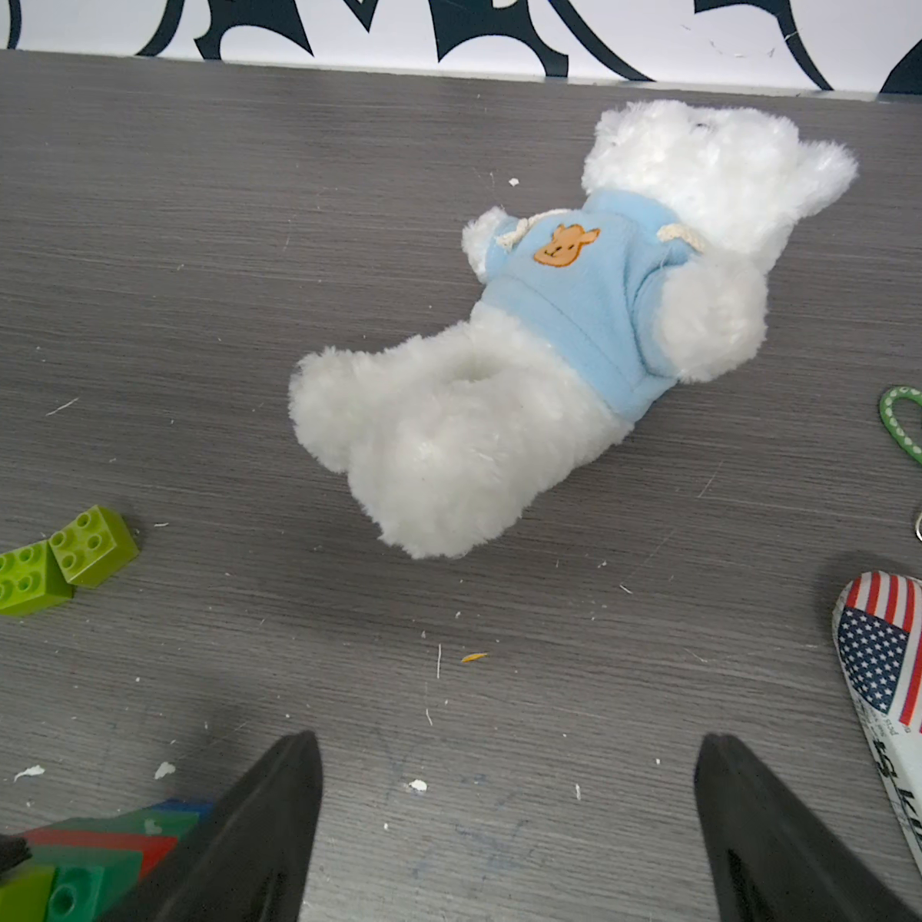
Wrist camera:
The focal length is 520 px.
Prompt: What's the vertical misalignment between the gripper heading and the carrot, seen in the wrist cam, in meters?
Response: down by 0.124

Prompt: What's the vertical misalignment between the gripper heading and the teddy bear, seen in the wrist cam, in meters?
Response: up by 0.028

Prompt: Which way, and how far, should the hand shift sideways to be centered on the carrot, in meters?
Response: left by 0.157

Prompt: How far past the fingertips, in the pointing direction, is the carrot, in meters? Number only.
Response: 0.053

Prompt: You're trying to reach the teddy bear. Move left or right?
Response: right

